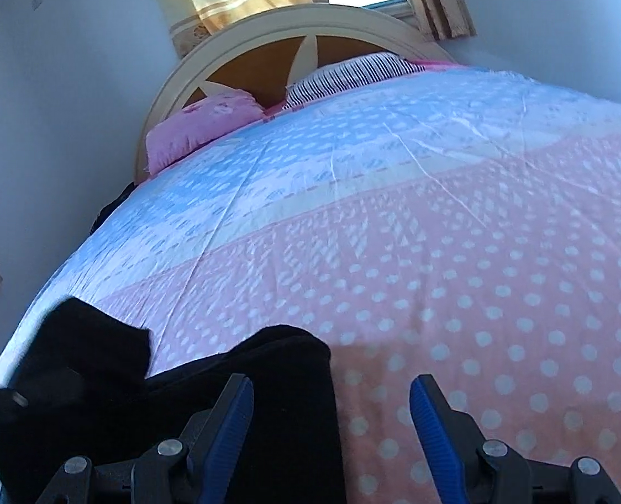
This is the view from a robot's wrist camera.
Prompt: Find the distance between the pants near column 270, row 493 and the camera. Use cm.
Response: About 13.0 centimetres.

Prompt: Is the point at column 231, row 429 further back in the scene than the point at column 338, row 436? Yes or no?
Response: No.

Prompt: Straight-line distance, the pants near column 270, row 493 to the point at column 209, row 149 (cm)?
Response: About 130.0 centimetres.

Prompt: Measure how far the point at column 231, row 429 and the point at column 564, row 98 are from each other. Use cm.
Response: About 78.3 centimetres.

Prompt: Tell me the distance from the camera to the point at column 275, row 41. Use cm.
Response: About 154.0 centimetres.

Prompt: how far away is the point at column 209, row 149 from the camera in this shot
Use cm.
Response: About 125.8 centimetres.

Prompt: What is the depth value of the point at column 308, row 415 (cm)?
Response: About 15.8 centimetres.

